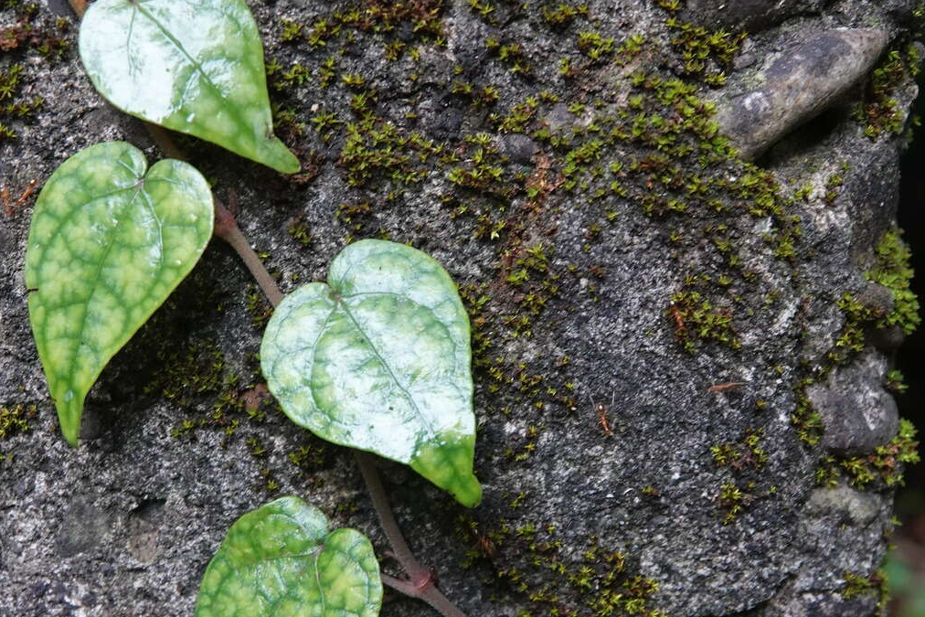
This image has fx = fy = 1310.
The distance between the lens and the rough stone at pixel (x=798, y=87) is 29 centimetres.
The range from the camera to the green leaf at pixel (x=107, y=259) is 27 centimetres.
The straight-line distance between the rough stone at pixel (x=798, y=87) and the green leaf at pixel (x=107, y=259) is 15 centimetres.
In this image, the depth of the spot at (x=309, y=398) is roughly 28 centimetres.
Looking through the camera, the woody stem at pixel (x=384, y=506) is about 30 centimetres away.
